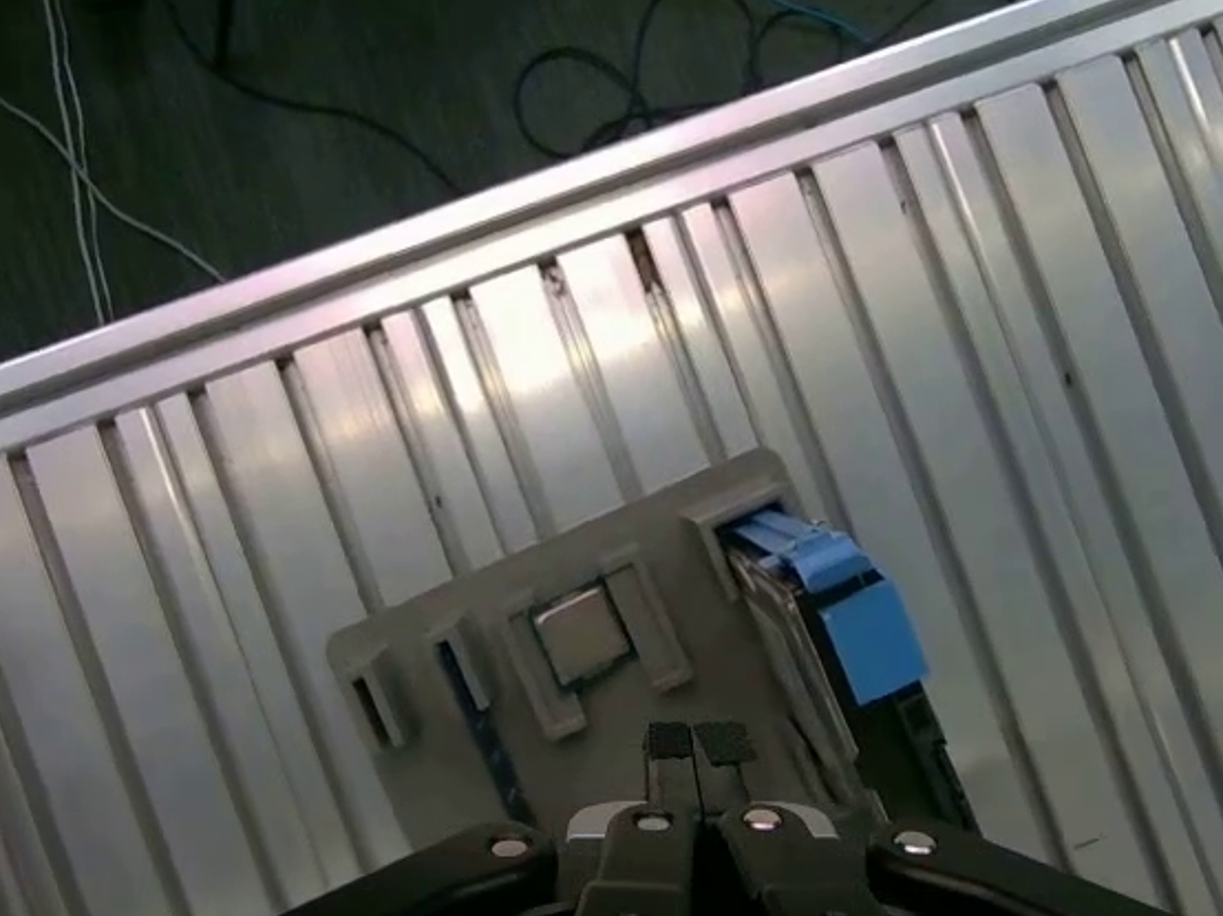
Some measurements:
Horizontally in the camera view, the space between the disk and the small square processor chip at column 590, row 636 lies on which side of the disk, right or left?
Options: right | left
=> left
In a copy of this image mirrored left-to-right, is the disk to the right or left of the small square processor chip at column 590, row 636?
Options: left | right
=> left
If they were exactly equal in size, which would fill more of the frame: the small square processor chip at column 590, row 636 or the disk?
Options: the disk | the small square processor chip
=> the disk
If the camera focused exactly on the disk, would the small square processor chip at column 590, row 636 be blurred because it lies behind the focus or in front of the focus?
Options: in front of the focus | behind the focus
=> behind the focus
